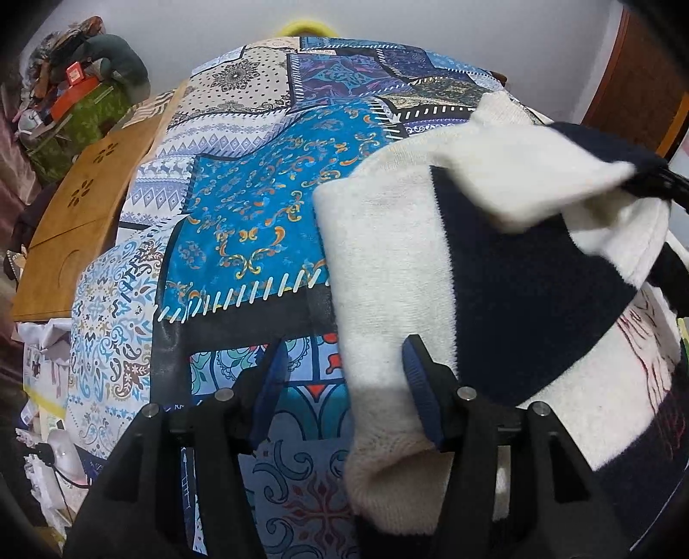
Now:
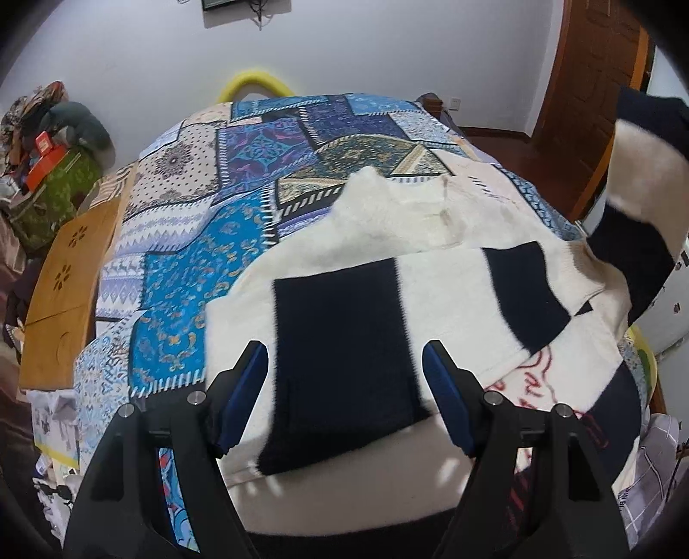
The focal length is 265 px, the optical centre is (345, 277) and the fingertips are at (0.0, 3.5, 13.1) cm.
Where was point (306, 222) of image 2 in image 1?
[438, 126]
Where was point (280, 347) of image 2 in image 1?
[449, 240]
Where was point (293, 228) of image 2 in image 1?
[424, 128]
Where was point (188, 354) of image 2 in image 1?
[270, 253]
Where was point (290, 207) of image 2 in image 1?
[409, 112]
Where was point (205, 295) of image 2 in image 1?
[303, 184]
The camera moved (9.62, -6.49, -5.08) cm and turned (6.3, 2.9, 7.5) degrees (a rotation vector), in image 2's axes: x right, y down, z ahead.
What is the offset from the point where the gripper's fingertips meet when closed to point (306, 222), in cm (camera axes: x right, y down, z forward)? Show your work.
In image 1: (438, 126)
Lens distortion: too large to triangulate
Estimated depth ≈ 26.6 cm
Right of the camera = (x - centre x) × depth / focal length = (306 - 345) × 26.6 / 265 = -3.9 cm
Down from the camera = (y - centre y) × depth / focal length = (222 - 277) × 26.6 / 265 = -5.5 cm
Offset = (right, down, depth) - fingertips = (-3.9, -5.5, 26.6) - (0.0, 3.5, 13.1) = (-3.9, -9.0, 13.5) cm
Would the fingertips close on that exact spot? no
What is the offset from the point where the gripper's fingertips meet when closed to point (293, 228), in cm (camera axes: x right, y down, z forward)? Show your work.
In image 1: (424, 128)
Lens distortion: too large to triangulate
Estimated depth ≈ 26.7 cm
Right of the camera ≈ -5.4 cm
Down from the camera ≈ -5.1 cm
Offset = (right, down, depth) - fingertips = (-5.4, -5.1, 26.7) - (0.0, 3.5, 13.1) = (-5.4, -8.6, 13.6) cm
Would the fingertips close on that exact spot? no
